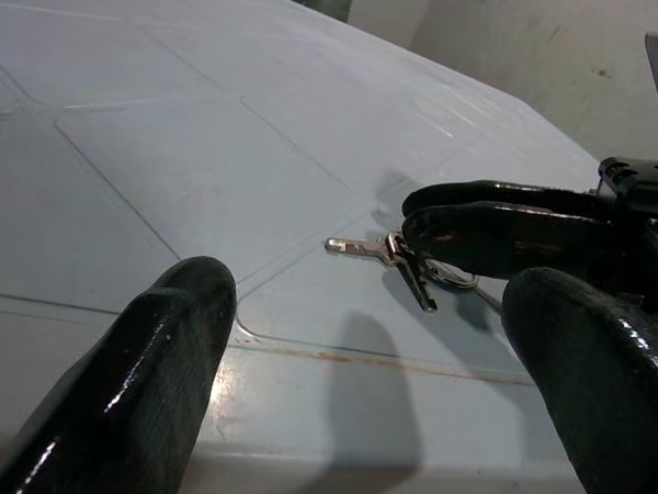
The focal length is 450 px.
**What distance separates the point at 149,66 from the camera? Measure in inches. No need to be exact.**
10 inches

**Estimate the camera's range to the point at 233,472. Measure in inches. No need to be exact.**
4 inches

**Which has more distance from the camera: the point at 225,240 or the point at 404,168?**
the point at 404,168

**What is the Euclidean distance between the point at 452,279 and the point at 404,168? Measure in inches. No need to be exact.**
5 inches

